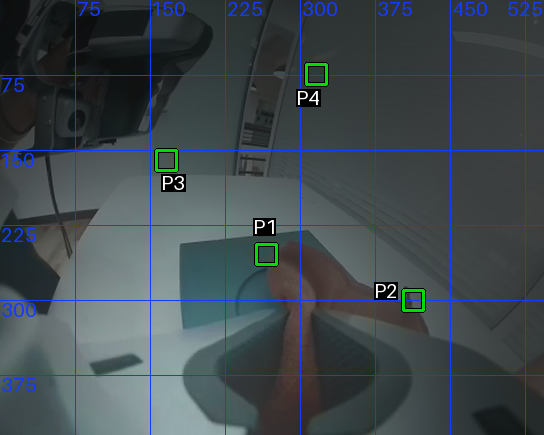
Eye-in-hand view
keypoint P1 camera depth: 0.171 metres.
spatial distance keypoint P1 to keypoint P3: 1.745 metres.
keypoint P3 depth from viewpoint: 1.492 metres.
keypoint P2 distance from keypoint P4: 0.825 metres.
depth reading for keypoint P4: 0.579 metres.
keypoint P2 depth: 0.211 metres.
